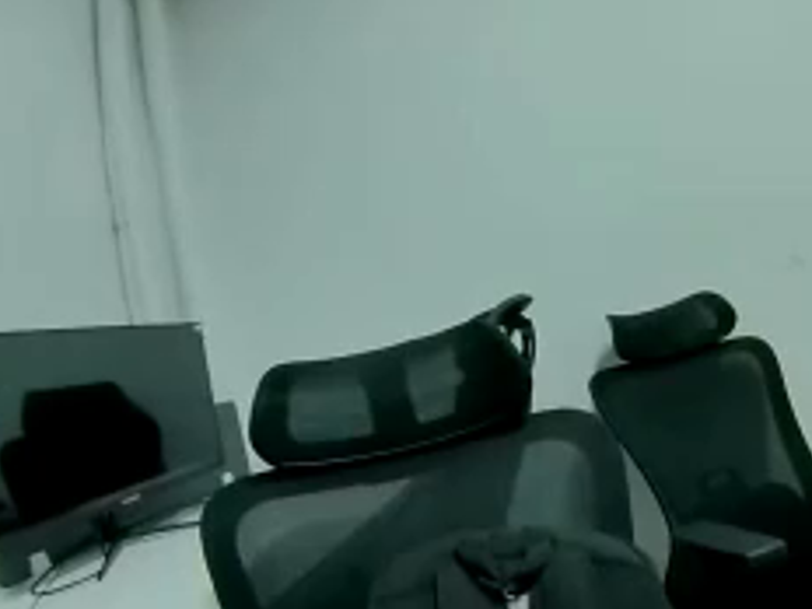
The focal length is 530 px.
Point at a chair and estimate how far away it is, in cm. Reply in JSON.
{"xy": [383, 407], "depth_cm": 71.9}
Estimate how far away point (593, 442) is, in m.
0.665
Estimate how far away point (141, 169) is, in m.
1.579
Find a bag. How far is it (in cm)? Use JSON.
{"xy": [558, 603], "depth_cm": 48.4}
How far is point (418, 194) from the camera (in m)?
1.530
